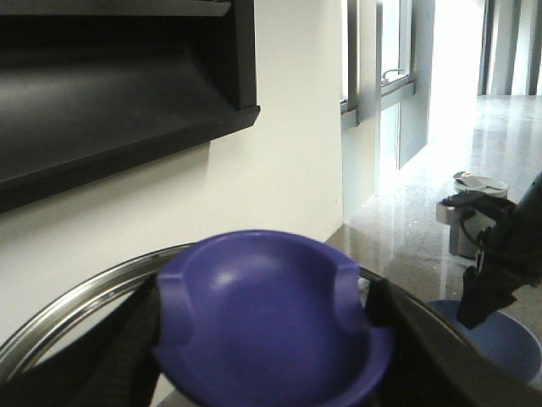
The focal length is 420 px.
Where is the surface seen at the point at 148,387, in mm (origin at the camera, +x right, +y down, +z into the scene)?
(-28, 46, 96)

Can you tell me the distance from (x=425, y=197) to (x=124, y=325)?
3.293 ft

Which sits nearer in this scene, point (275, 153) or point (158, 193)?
point (158, 193)

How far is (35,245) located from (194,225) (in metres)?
0.189

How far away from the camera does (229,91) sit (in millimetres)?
441

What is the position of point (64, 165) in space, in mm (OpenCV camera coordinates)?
(-143, -14, 291)

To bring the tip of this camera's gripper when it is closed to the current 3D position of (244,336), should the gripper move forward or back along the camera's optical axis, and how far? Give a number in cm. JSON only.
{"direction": "back", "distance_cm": 1.9}

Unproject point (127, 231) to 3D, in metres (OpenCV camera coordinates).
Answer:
(-0.146, 0.045, 0.425)

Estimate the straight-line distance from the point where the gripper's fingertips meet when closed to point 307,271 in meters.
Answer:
0.017

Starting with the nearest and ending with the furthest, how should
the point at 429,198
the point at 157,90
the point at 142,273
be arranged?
the point at 142,273 < the point at 157,90 < the point at 429,198

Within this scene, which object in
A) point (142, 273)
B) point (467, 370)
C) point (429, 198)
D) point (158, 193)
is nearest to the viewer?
point (467, 370)

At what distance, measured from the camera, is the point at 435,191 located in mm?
1038

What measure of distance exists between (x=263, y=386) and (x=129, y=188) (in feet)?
1.199

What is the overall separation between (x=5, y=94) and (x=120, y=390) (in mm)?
277

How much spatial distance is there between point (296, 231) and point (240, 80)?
363mm

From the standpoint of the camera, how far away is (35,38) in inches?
12.31

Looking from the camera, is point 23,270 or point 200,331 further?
point 23,270

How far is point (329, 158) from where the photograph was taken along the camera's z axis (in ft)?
2.669

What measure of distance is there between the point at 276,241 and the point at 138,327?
4.3 cm

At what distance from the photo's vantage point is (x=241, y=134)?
0.566 metres

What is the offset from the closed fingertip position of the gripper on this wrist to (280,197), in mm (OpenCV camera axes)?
(15, -15, 557)

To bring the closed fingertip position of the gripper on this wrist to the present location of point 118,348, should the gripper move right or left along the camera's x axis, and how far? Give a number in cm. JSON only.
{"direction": "left", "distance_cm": 2.8}

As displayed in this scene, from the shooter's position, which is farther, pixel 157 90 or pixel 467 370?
pixel 157 90

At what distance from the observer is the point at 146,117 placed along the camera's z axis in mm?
364

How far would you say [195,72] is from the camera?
435mm

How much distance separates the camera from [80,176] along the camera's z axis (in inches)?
11.96

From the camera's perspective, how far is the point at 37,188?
0.911 ft
